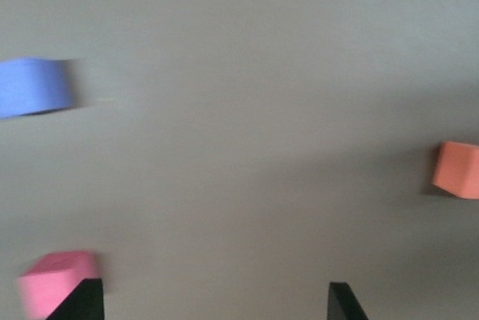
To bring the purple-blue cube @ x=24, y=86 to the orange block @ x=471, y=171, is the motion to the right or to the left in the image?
right

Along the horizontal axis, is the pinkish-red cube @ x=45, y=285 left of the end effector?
yes

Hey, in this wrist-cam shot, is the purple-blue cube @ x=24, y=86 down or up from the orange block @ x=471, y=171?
up

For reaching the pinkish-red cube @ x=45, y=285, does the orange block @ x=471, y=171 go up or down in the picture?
down

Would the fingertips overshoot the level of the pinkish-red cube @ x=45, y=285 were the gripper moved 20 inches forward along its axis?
yes

